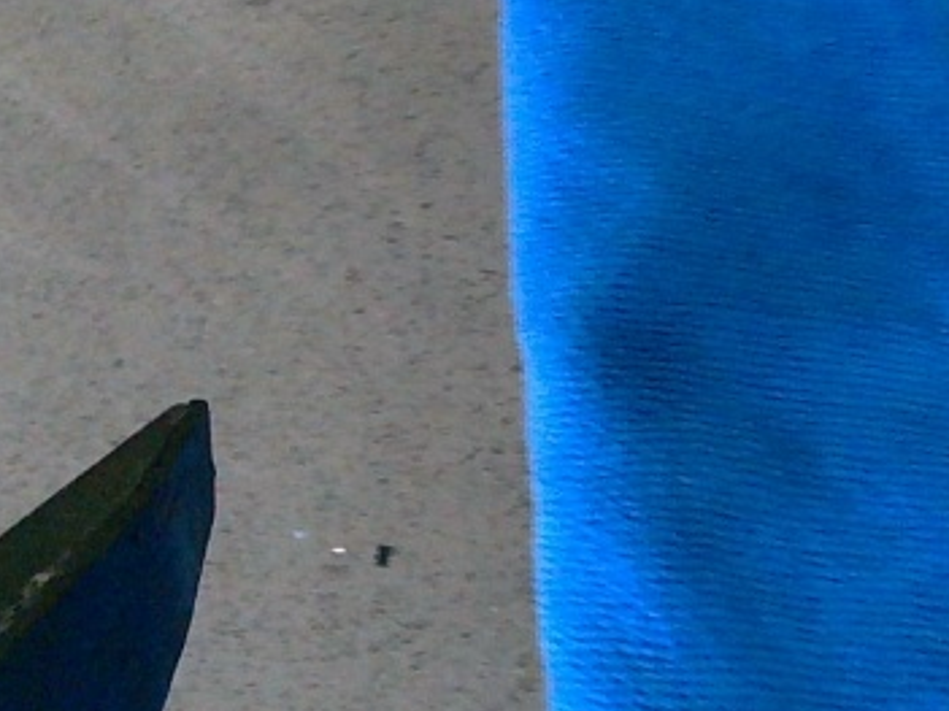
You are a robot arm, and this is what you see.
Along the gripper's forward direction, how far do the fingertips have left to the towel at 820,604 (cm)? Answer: 6.1
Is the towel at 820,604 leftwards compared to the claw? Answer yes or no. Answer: no
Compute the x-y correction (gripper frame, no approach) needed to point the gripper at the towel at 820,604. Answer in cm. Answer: right by 4.4, down by 9.3
